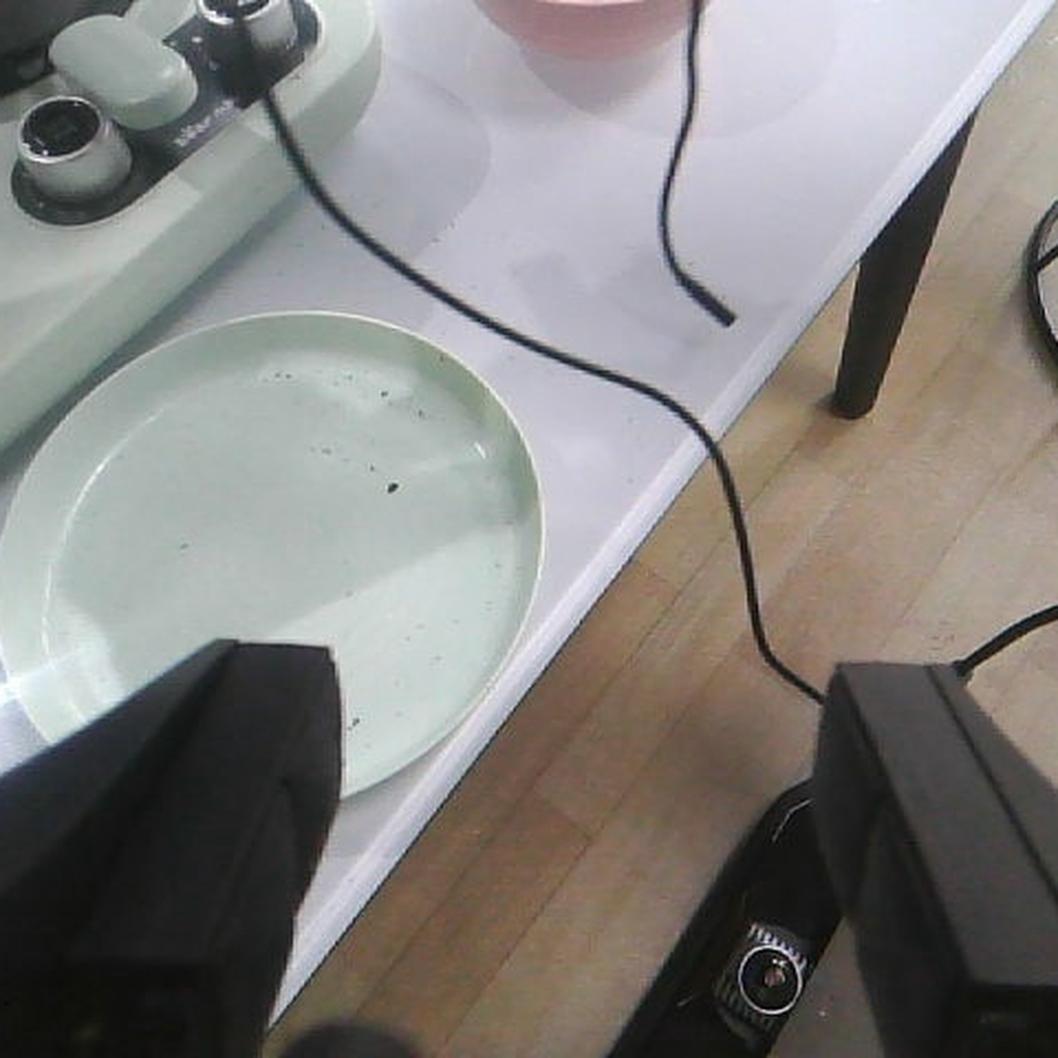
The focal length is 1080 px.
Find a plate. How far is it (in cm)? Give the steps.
Position in the image: (294, 474)
Edge pixels: (17, 493), (535, 590)
Size in pixels = sqrt((535 - 17)**2 + (590 - 493)**2) = 527 px
Actual size ~ 18.3 cm
Distance from the camera = focal length * actual size / size in pixels = 1080 * 18.3 / 527 = 37.5 cm
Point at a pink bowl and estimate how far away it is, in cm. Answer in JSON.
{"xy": [594, 42], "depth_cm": 45.6}
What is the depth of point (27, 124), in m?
0.375
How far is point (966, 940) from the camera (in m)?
0.075
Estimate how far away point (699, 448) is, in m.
0.407
